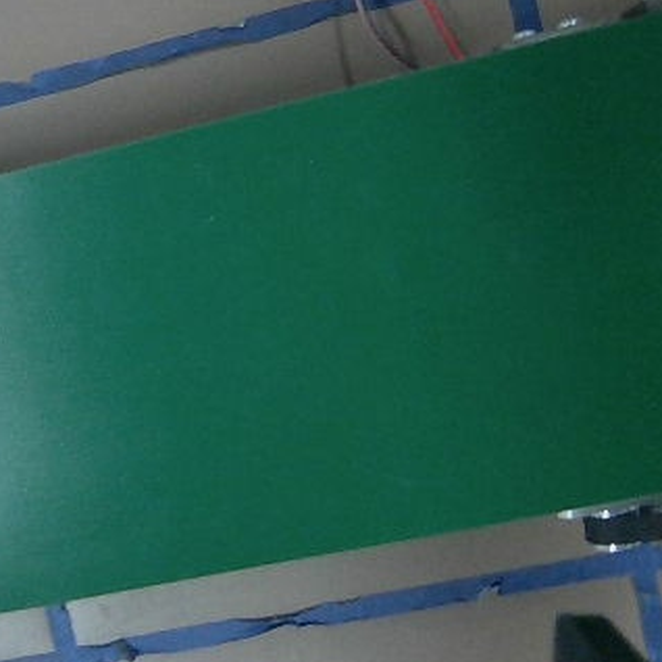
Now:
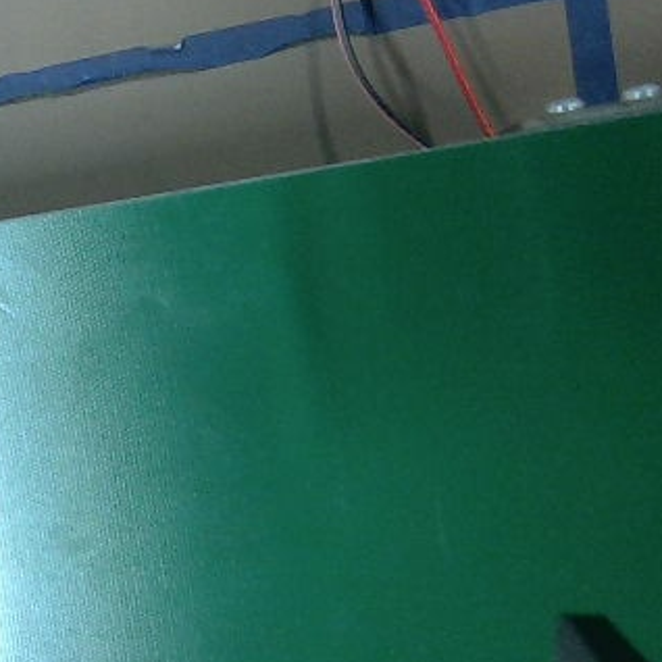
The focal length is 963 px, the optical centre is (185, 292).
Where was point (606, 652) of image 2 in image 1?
on the gripper
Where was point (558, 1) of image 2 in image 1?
out of view
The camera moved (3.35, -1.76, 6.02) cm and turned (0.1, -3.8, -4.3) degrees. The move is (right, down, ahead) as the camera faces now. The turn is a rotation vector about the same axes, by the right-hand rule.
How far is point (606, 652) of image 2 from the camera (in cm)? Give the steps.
In image 1: it moves with the camera, so can't triangulate
Depth by eye: about 13.1 cm
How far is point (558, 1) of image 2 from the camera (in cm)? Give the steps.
In image 1: out of view, so can't triangulate
Depth by eye: about 25.0 cm
